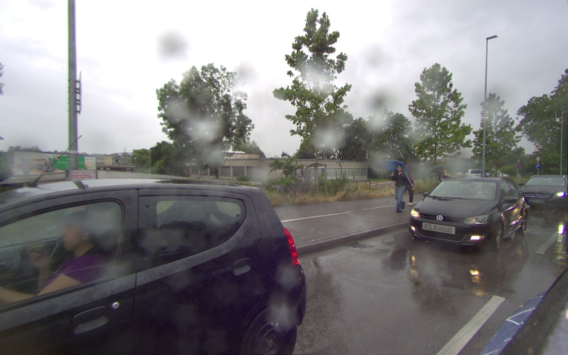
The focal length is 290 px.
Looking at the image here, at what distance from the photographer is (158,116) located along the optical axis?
3390cm

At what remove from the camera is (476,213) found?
217 inches

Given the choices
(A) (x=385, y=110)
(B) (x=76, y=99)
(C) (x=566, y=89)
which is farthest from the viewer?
(A) (x=385, y=110)

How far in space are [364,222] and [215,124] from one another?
29.9 meters

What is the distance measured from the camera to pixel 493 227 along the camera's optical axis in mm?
5521

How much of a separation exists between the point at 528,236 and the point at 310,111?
26.6 feet

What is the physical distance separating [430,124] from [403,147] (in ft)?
143

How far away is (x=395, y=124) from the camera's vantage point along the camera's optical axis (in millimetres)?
63171

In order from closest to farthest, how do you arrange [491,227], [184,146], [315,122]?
[491,227]
[315,122]
[184,146]

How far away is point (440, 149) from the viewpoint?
2227 cm

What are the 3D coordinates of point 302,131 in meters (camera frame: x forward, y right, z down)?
(13.29, 1.00, -1.84)

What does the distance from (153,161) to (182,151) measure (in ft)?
107

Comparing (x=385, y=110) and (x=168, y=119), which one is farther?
(x=385, y=110)

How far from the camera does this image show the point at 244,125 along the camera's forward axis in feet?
123

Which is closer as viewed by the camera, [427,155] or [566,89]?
[427,155]

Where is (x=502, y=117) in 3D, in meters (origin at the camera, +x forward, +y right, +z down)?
(28.74, 21.71, -5.30)

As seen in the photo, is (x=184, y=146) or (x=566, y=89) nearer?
(x=184, y=146)

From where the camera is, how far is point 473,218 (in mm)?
5506

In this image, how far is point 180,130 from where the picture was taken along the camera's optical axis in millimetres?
33150

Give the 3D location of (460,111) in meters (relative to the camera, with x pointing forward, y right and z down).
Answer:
(20.69, 12.67, -4.28)

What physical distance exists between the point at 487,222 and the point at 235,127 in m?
33.4

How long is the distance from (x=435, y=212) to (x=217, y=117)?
32.1 meters

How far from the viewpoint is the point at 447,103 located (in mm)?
21385
